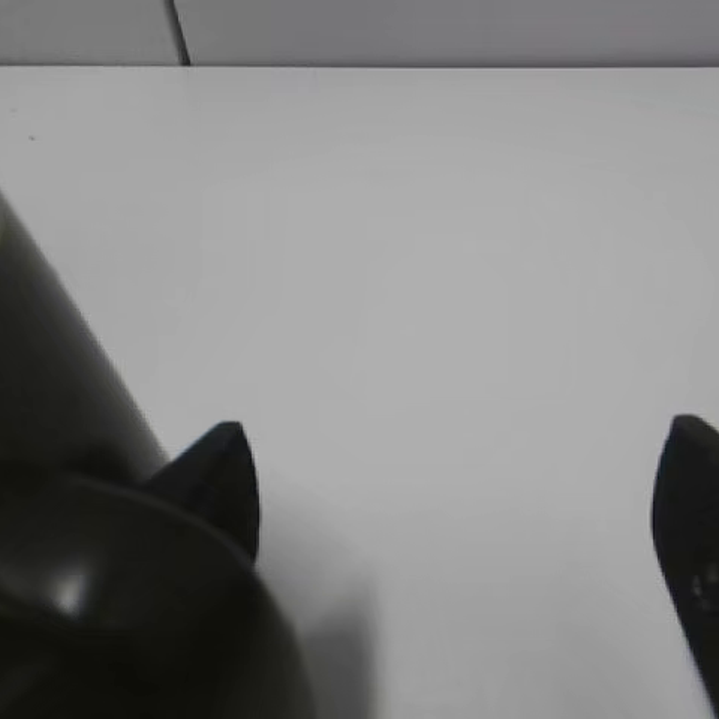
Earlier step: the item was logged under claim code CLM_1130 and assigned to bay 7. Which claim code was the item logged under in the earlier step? CLM_1130
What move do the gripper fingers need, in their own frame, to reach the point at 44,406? Left by 1.8 in / up by 1.3 in / back by 1.1 in.
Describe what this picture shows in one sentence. A dark, rounded, slightly shiny object sits at the left over a plain whitish surface, with black gripper tips at both sides and a grey strip along the top.
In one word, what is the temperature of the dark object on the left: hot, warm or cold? Unknown
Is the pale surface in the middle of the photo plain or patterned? Plain, with no pattern
